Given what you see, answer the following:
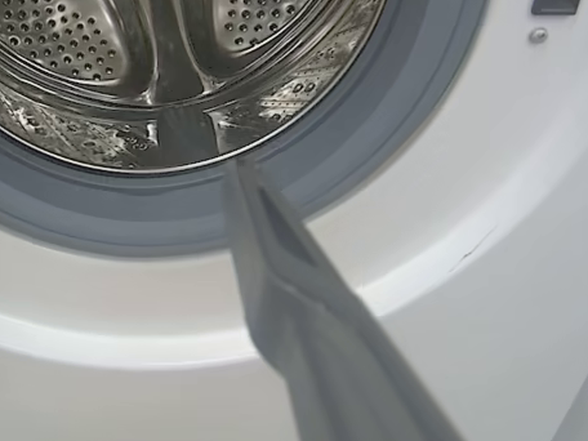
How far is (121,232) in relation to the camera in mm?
396

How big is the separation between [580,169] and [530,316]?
0.376 feet

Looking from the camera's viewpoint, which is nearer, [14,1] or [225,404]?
[225,404]

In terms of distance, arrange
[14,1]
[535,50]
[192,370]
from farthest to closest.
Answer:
[14,1] → [192,370] → [535,50]

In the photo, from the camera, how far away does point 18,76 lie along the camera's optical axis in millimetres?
682

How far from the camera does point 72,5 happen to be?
66.2 cm

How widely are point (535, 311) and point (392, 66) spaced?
0.640 feet

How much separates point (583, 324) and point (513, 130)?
157 millimetres

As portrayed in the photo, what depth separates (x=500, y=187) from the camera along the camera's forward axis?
41.9 centimetres

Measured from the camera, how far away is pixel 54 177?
0.419 metres

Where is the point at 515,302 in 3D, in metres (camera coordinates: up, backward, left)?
(-0.050, -0.461, -0.134)

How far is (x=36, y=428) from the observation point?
0.463 meters

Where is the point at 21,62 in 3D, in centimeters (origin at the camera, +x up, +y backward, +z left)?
(18.2, -68.4, 31.2)

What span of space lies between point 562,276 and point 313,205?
0.535 ft

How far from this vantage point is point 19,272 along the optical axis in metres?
0.397

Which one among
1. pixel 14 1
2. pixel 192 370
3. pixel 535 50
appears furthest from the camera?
pixel 14 1

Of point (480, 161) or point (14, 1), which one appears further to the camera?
point (14, 1)

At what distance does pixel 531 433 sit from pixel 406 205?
240 mm

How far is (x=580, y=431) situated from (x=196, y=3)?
598 mm

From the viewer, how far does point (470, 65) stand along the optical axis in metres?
0.373

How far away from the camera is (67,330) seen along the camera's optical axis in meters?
0.431

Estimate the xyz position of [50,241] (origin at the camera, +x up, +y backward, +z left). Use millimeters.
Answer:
(-16, -385, 151)

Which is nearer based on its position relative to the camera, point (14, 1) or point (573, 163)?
point (573, 163)
